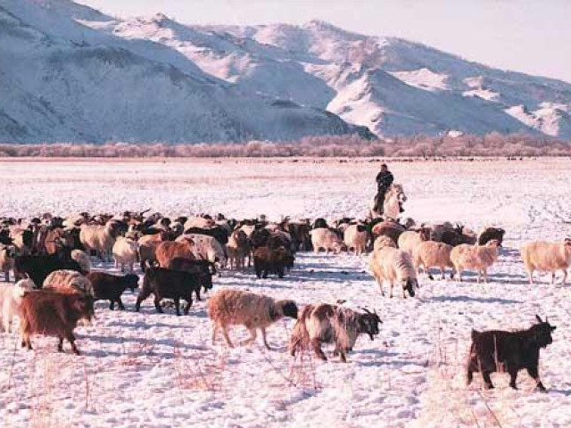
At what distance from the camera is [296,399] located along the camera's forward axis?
832 centimetres

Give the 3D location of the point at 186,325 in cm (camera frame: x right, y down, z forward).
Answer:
(-142, 161, 1167)

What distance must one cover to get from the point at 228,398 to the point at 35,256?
6577 millimetres

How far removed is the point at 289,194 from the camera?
3866 cm

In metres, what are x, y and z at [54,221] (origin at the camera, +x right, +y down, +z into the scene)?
(-6.55, 0.22, 23.07)

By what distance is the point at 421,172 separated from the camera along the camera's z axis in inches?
2204

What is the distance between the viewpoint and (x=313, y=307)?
982 centimetres

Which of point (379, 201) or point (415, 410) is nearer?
point (415, 410)

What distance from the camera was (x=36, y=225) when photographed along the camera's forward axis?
815 inches

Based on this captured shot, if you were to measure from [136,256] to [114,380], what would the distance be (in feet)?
25.2

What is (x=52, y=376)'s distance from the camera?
8.95m

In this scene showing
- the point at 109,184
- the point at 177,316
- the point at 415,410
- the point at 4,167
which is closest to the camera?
the point at 415,410

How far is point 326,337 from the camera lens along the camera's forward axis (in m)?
9.71

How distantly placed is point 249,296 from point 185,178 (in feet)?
133

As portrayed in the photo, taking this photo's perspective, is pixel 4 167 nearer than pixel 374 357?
No

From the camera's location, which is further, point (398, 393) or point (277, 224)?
point (277, 224)

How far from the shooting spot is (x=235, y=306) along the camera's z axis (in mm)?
10384

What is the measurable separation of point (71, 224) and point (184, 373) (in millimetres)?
13591

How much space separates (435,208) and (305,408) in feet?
83.1

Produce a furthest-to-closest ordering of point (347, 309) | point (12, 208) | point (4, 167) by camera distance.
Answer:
point (4, 167) > point (12, 208) > point (347, 309)

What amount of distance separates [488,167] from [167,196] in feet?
110

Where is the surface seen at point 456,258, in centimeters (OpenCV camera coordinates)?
(329, 85, 1551)

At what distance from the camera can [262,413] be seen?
26.0ft
